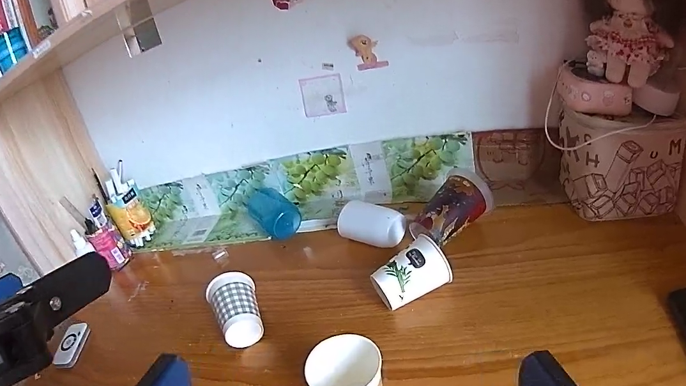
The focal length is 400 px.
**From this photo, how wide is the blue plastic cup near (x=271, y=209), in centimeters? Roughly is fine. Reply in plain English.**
The blue plastic cup near (x=271, y=209) measures 7 cm across.

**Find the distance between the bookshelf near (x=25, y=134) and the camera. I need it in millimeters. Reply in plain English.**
Looking through the camera, the bookshelf near (x=25, y=134) is about 546 mm away.

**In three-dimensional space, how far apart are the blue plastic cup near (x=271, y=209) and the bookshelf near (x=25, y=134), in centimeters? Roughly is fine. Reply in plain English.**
Taking depth into account, the blue plastic cup near (x=271, y=209) and the bookshelf near (x=25, y=134) are 53 cm apart.

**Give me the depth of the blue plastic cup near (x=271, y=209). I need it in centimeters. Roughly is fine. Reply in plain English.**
The blue plastic cup near (x=271, y=209) lies at roughly 66 cm from the camera.

